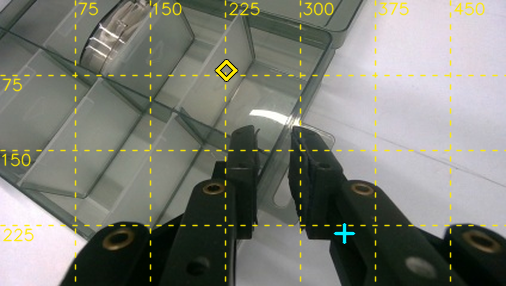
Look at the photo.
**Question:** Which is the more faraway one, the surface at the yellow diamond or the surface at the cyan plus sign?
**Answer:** surface at the yellow diamond

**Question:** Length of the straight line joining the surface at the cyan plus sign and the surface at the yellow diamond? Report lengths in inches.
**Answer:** 4.1

